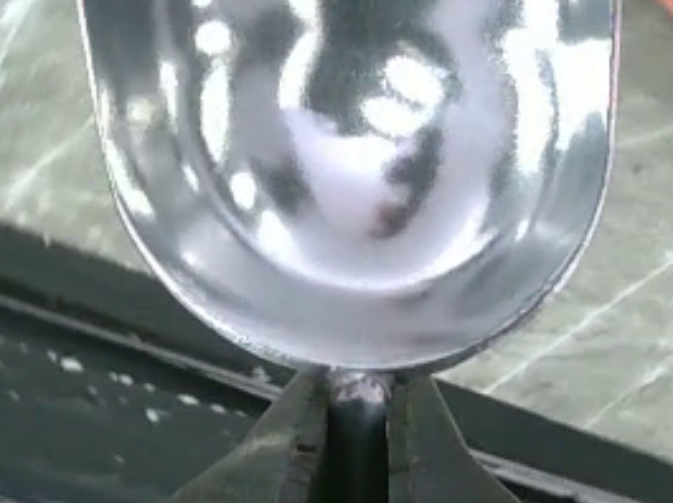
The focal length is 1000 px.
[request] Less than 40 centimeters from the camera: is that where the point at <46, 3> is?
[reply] Yes
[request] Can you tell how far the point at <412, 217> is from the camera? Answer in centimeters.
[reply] 11.9 centimeters
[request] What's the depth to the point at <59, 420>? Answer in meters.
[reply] 0.332 meters
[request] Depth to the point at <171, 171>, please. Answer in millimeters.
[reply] 117 millimeters
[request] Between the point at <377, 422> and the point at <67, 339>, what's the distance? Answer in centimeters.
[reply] 21.9 centimeters
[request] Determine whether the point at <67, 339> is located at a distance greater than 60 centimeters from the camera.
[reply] No
